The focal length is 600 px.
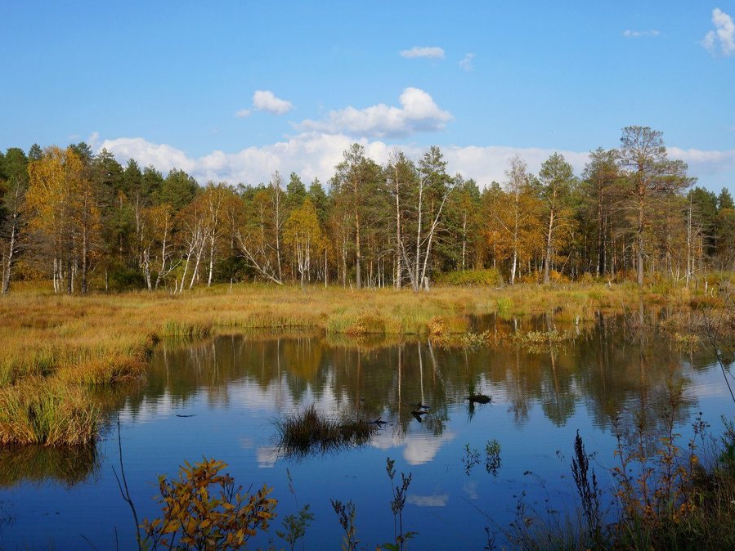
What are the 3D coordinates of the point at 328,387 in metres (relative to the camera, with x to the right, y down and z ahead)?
(-0.94, 2.71, 14.72)

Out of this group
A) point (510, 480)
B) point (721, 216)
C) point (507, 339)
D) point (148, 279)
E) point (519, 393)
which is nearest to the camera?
point (510, 480)

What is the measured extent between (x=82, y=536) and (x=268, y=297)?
30.3 metres

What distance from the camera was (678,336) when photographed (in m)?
19.8

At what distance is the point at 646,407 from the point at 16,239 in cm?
4162

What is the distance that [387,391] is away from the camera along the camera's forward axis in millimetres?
13987

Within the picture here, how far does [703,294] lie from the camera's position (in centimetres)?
3252

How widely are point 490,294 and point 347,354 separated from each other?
783 inches

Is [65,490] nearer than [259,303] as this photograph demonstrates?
Yes

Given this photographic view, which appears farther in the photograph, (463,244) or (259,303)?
(463,244)

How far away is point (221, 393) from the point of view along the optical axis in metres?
14.5

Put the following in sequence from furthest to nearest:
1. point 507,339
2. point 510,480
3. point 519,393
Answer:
point 507,339, point 519,393, point 510,480

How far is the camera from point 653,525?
13.8 ft

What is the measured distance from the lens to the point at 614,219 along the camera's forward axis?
51.0 m

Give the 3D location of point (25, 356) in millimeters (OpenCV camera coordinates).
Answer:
(-8321, 1966, 15152)

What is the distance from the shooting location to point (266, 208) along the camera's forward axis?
56.8m

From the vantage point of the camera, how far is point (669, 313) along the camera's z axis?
2629cm

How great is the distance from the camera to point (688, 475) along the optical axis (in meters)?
6.06

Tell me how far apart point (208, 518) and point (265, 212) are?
178 feet

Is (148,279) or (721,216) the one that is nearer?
(148,279)

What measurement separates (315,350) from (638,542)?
17355 millimetres

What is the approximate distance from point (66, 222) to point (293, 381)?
27796 millimetres

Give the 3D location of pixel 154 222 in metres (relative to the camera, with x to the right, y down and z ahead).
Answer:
(-17.82, -4.42, 51.46)
